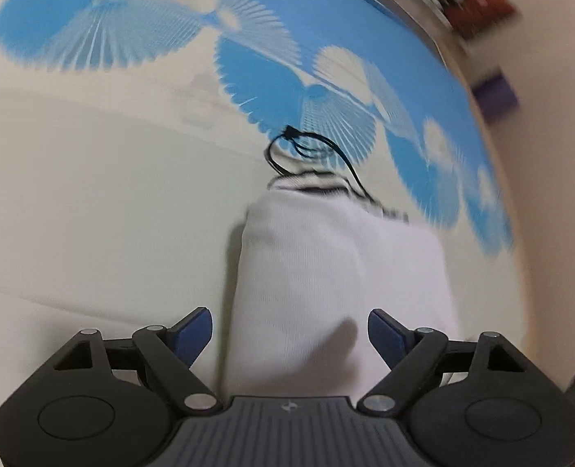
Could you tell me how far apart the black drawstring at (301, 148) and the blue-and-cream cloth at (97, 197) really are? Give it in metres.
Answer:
Around 0.230 m
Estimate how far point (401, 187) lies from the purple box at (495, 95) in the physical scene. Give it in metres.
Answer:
Around 1.175 m
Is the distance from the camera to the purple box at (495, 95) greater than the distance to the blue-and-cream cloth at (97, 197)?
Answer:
Yes
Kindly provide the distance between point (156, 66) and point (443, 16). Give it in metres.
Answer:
Around 1.432 m
